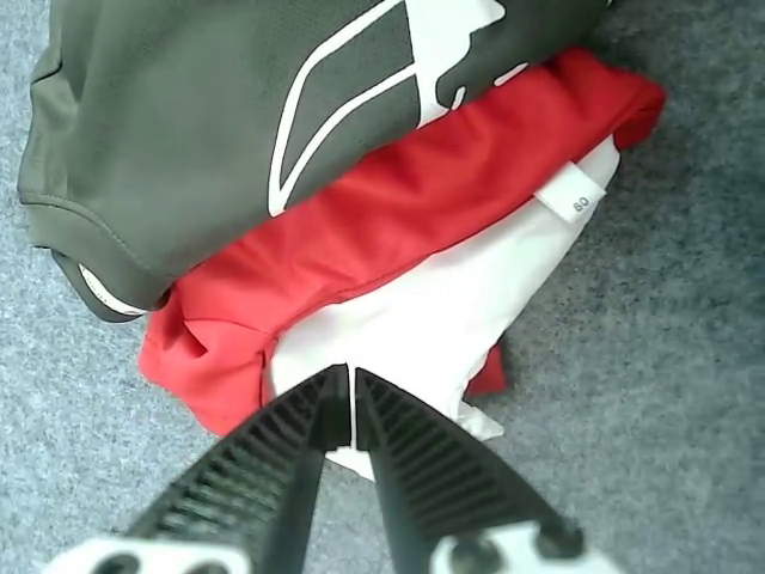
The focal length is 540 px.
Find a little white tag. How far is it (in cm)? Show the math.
Position in the image: (571, 194)
Opposite edges: (553, 177), (589, 212)
Apparent size = √((589 − 553)² + (212 − 177)²) = 50 px
Real size ≈ 1.5 cm
Distance from the camera = focal length × real size ÷ apparent size = 540 × 1.5 ÷ 50 = 16.2 cm
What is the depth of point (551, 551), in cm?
7.3
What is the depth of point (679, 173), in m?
0.208
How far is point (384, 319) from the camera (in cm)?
19.3
